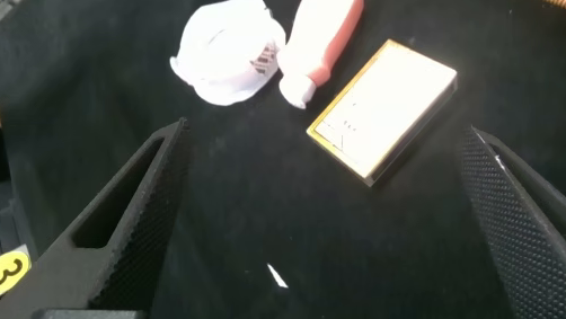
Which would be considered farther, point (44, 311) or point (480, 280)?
point (480, 280)

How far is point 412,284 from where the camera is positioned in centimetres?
21.9

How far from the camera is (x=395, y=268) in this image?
22.7 centimetres

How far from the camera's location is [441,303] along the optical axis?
20.8 centimetres

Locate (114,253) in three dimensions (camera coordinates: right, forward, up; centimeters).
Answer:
(-3.5, 7.8, -2.0)

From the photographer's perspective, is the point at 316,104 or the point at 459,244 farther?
the point at 316,104

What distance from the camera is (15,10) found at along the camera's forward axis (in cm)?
64.8

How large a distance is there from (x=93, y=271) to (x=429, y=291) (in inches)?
7.66

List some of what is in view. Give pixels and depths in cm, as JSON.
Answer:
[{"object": "card box", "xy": [386, 109], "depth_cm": 25.2}]

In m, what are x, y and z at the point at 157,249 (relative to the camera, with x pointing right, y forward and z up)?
(-0.032, 0.096, -0.023)

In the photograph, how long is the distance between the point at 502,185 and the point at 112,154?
37.4cm

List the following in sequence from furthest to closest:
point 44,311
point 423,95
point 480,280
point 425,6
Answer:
1. point 425,6
2. point 423,95
3. point 480,280
4. point 44,311

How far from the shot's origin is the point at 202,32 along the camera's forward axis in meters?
0.349

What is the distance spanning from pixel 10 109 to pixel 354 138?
504 mm

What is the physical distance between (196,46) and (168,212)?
0.275 metres

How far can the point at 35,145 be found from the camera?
454 millimetres

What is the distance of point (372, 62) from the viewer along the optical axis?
27.1 centimetres

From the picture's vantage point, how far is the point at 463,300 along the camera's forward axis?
204 millimetres
